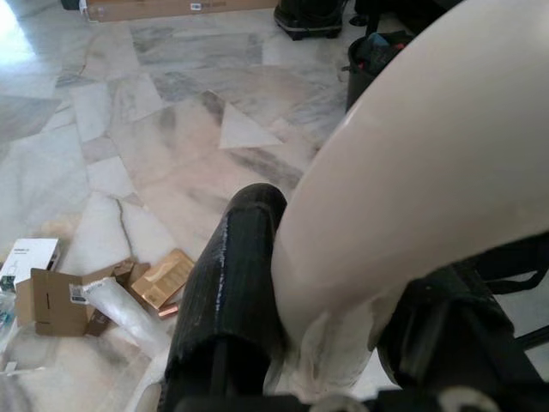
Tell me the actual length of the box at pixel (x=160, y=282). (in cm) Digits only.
13.7
